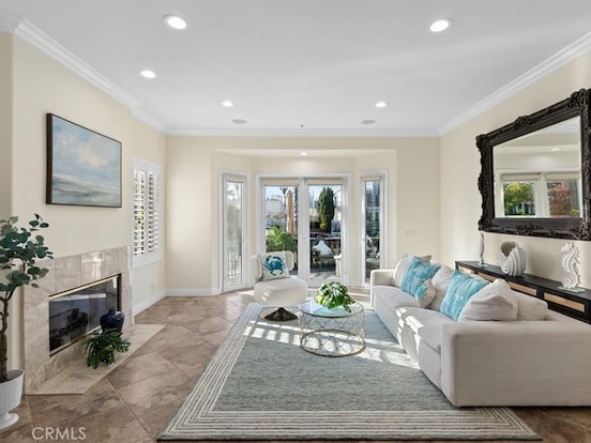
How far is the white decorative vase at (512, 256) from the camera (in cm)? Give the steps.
Endpoints: (513, 241), (513, 276)
Physical size ≈ 37.6 cm
Apparent size = 276 - 241 = 35 px
Focal length ≈ 300 px
Depth = focal length × physical size / apparent size = 300 × 37.6 / 35 = 322.3 cm
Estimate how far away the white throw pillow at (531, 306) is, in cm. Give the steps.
Endpoints: (518, 306), (547, 306)
Physical size ≈ 23.4 cm
Apparent size = 547 - 518 = 29 px
Depth = focal length × physical size / apparent size = 300 × 23.4 / 29 = 242.1 cm
